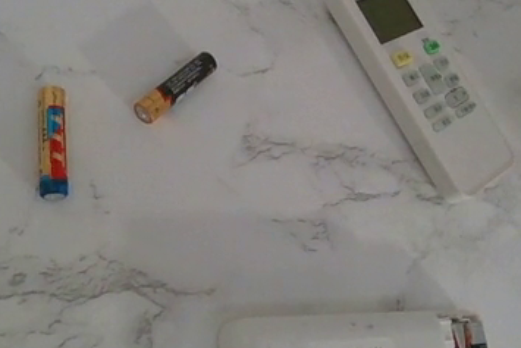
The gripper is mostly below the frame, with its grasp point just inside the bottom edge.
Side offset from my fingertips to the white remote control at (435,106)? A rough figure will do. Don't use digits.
right ninety-two millimetres
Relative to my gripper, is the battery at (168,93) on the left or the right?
left
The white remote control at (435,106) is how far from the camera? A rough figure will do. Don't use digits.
two hundred ninety-two millimetres
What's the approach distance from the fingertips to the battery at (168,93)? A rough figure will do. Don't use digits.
one hundred forty-nine millimetres
